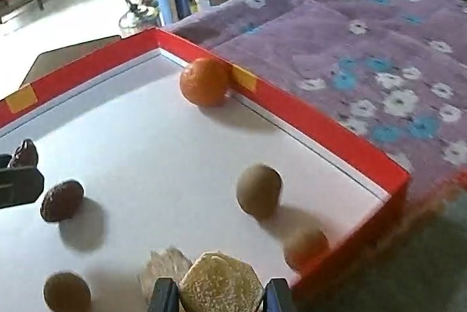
The estimated width of the brown fruit near (258, 190) is 2.2 cm.
The estimated width of the orange fruit near (204, 79) is 3.4 cm.
From the orange fruit near (204, 79) to the purple flowered cloth near (442, 82) it is 18.7 cm.
